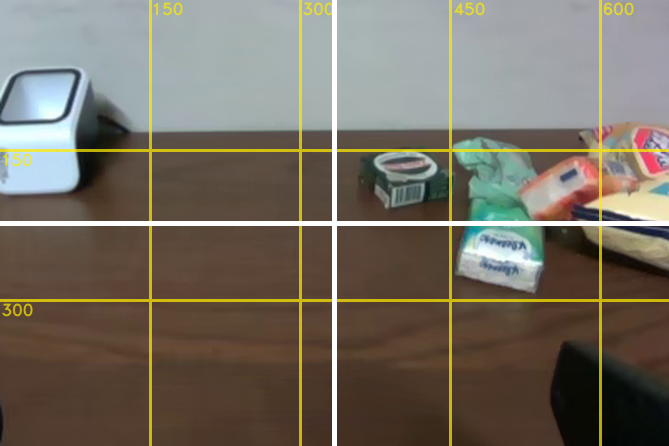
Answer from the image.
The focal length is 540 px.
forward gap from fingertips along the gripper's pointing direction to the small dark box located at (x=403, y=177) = 355 millimetres
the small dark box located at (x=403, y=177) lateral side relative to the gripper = right
